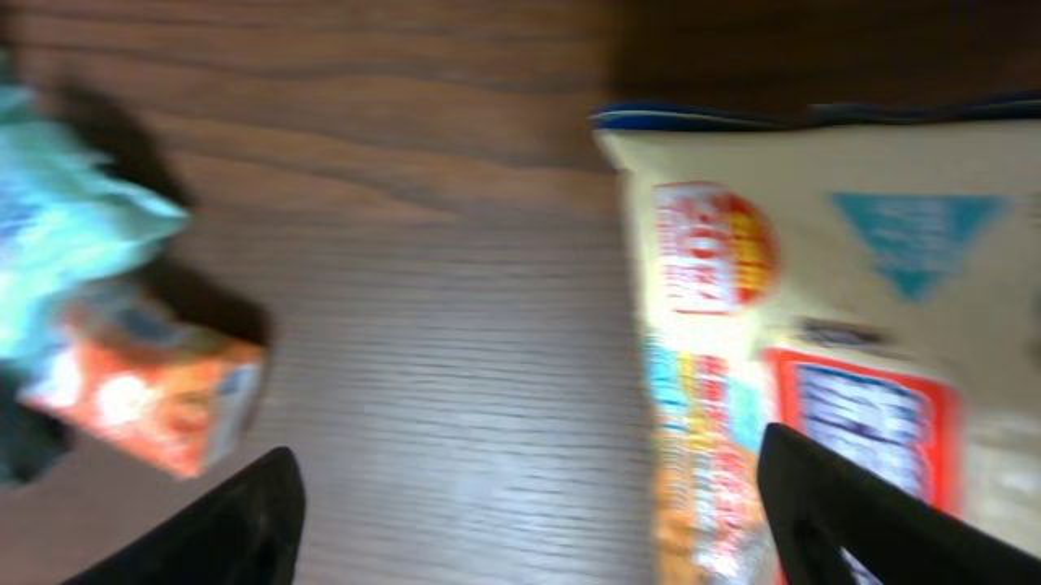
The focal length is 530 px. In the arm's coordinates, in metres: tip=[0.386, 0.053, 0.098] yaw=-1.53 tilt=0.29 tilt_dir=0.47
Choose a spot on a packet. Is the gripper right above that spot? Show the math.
Packet: pixel (147, 379)
Where the gripper would land: (553, 337)
Offset right in the picture: about -0.143 m
Offset up in the picture: about -0.013 m
Picture right, in the arm's axes = (cos(yaw), sin(yaw)) = (cos(-1.53), sin(-1.53)) = (0.041, -0.999)
Picture up, in the arm's axes = (-sin(yaw), cos(yaw)) = (0.999, 0.041)
Move = offset right * picture right + offset up * picture up = -0.143 * (0.041, -0.999) + (-0.013) * (0.999, 0.041) = (-0.019, 0.142) m
New position = tip + move = (0.386, 0.053) + (-0.019, 0.142) = (0.367, 0.195) m
Length of the move = sqrt((-0.019)^2 + 0.142^2) = 0.143 m
Lined up (within 0.02 m)? 0.143 >= 0.02, so no
